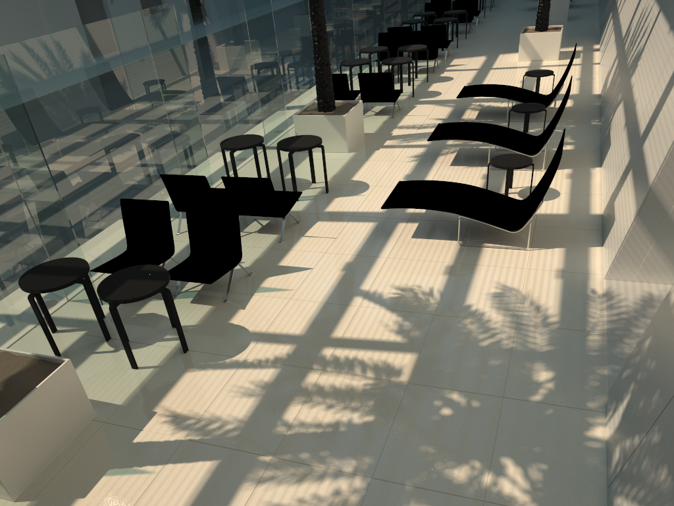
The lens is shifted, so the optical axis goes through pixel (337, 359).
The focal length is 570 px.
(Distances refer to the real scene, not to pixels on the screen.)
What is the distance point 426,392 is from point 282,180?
5334 mm

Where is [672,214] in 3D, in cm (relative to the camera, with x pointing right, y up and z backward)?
(326, 141, -558)

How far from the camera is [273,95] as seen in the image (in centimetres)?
1040

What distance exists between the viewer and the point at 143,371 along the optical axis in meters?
5.62

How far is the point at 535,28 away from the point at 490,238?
10.9 m

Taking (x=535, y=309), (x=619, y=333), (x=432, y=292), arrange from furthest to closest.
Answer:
(x=432, y=292) > (x=535, y=309) > (x=619, y=333)

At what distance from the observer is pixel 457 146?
10088 mm

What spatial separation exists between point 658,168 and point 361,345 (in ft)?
10.7

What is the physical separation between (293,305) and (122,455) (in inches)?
98.4

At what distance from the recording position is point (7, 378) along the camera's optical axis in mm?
4663

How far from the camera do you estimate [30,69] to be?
599 cm

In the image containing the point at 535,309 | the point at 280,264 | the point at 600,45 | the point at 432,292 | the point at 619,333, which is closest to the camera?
the point at 619,333

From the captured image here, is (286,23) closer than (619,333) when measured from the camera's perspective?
No

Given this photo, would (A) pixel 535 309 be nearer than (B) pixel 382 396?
No

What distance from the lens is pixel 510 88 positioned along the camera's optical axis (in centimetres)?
1125

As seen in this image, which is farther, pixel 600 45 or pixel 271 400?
pixel 600 45

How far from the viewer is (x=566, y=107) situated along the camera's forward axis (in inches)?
448

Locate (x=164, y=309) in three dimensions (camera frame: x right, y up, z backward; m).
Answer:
(-1.97, 0.57, -6.53)

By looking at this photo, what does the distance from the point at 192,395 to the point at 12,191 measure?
3.02 m

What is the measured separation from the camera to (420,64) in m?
15.9

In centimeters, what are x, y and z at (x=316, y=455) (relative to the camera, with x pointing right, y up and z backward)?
(-16, -75, -452)

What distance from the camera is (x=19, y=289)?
6.23 meters

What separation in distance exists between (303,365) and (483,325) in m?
1.84
